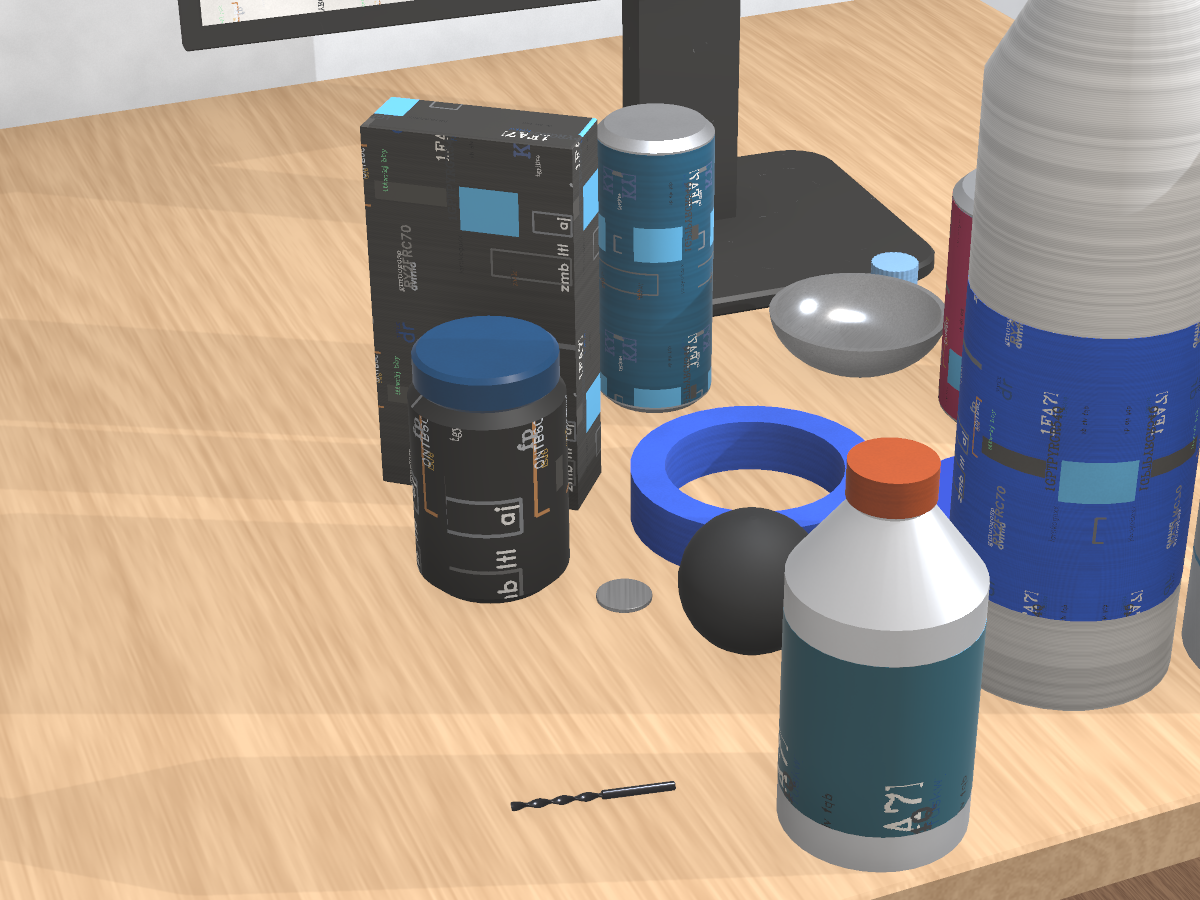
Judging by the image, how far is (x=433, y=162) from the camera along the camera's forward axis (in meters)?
0.923

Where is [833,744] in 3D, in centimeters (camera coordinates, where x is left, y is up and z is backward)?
(-7.7, -9.7, -75.6)

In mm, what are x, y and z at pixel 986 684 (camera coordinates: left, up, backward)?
(-146, -88, -865)

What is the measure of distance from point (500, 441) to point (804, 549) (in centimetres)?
16.7

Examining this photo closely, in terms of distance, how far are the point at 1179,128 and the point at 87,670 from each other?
1.481 feet

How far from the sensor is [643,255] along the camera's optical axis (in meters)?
1.016

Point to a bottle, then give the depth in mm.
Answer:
[881,670], 736 mm

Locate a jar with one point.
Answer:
(489, 458)

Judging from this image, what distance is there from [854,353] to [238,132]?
1.565 feet

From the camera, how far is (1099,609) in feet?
2.733

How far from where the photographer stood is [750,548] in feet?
2.813

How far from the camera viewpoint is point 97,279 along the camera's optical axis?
1191 mm

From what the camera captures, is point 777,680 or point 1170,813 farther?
point 777,680

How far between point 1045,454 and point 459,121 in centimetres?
27.9

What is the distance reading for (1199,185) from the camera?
75.8cm

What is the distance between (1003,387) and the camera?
0.806 metres

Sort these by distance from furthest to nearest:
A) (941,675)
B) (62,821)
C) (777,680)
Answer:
(777,680) > (62,821) > (941,675)

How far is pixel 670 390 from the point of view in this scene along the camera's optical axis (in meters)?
1.050

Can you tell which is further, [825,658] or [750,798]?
[750,798]
